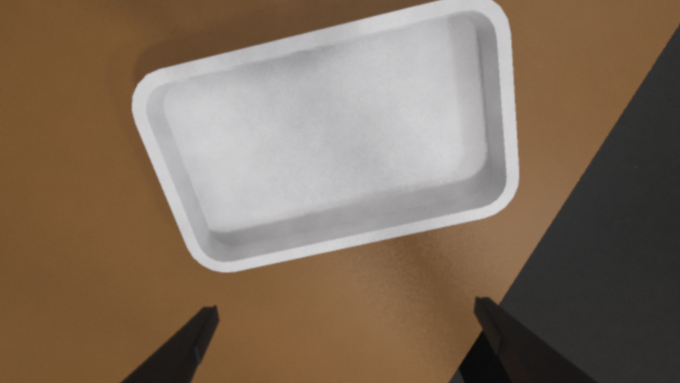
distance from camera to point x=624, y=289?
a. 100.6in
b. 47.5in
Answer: b
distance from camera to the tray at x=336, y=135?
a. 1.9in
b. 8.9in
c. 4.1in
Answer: b
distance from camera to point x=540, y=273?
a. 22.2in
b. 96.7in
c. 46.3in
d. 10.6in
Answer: c
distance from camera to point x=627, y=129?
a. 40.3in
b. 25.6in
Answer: a
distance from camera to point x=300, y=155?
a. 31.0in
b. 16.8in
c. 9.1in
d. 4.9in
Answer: c
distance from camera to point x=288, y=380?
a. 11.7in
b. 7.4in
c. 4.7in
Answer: a
